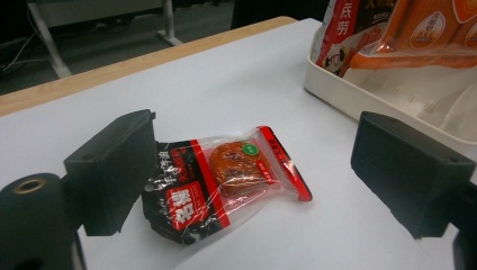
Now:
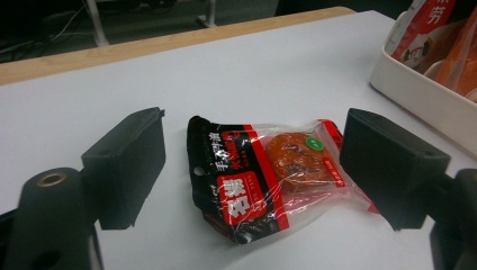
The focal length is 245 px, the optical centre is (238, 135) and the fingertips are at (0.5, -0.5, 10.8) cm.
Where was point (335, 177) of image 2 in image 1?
[266, 176]
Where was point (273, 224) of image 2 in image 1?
[216, 223]
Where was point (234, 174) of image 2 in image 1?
[181, 186]
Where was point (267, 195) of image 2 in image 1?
[208, 200]
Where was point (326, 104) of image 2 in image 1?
[267, 111]
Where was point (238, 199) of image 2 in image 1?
[185, 207]
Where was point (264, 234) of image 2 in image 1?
[209, 233]
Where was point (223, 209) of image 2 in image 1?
[172, 218]
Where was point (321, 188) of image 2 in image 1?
[255, 187]
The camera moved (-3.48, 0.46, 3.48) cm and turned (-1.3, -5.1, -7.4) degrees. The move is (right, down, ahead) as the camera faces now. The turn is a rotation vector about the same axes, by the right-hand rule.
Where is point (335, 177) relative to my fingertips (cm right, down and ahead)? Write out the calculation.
Same point in image 1: (266, 176)
Lens distortion: small
Corrected for the turn = (266, 176) rotated by (1.3, 5.1, 7.4) degrees = (283, 176)
Parallax in x = 283 - 335 = -52 px
Pixels from centre = 283 - 238 = 45 px
Depth = (focal length * move right - pixels from centre * move ahead) / parallax = (245 * (-3.48) - 45 * 3.48) / (-52) = (-852.6 - 156.6) / (-52) = -1009.2 / (-52) = 19.4 cm
Right of the camera = (x - centre x) * depth / focal length = (335 - 238) * 19.4 / 245 = 7.7 cm
Down from the camera = (y - centre y) * depth / focal length = (177 - 135) * 19.4 / 245 = 3.3 cm
From the fingertips = (right, down, depth) - fingertips = (7.7, 3.3, 19.4) - (0.5, -0.5, 10.8) = (7.2, 3.8, 8.6) cm
Between the fingers? no
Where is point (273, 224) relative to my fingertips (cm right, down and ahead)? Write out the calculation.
Same point in image 1: (216, 223)
Lens distortion: small
Corrected for the turn = (216, 223) rotated by (1.3, 5.1, 7.4) degrees = (227, 214)
Parallax in x = 227 - 273 = -46 px
Pixels from centre = 227 - 238 = -11 px
Depth = (focal length * move right - pixels from centre * move ahead) / parallax = (245 * (-3.48) - (-11) * 3.48) / (-46) = (-852.6 - (-38.28)) / (-46) = -814.32 / (-46) = 17.7 cm
Right of the camera = (x - centre x) * depth / focal length = (273 - 238) * 17.7 / 245 = 2.5 cm
Down from the camera = (y - centre y) * depth / focal length = (224 - 135) * 17.7 / 245 = 6.4 cm
From the fingertips = (right, down, depth) - fingertips = (2.5, 6.4, 17.7) - (0.5, -0.5, 10.8) = (2.0, 6.9, 6.9) cm
Between the fingers? no
